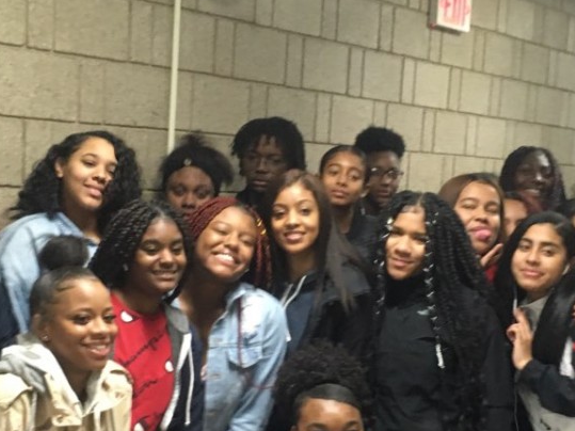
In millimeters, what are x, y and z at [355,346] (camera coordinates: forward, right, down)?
(2291, 167, 320)

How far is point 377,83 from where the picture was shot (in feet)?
13.4

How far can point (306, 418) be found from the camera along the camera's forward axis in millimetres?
2000

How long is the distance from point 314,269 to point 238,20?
1.29 m

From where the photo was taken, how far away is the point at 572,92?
5.49m

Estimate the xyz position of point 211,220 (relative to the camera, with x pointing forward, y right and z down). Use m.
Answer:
(2.30, -0.18, 0.01)

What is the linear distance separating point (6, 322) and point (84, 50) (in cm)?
107

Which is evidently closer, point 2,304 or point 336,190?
point 2,304

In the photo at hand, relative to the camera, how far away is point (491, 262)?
277cm

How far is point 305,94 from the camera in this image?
12.3 feet

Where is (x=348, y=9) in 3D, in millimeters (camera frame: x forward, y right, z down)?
(3897, 245, -830)

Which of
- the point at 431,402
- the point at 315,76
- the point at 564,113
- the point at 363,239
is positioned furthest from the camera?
the point at 564,113

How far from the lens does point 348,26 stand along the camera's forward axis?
12.8ft

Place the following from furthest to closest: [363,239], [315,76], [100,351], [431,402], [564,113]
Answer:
[564,113] > [315,76] > [363,239] > [431,402] > [100,351]

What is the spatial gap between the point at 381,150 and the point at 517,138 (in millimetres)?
1650

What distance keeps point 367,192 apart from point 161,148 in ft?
2.81

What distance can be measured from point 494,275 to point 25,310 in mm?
1293

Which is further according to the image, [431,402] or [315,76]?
[315,76]

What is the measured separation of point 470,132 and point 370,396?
2.74 metres

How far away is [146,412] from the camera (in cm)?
210

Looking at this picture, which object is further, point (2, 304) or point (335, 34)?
point (335, 34)

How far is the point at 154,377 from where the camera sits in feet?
6.94

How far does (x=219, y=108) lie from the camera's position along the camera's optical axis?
337 cm
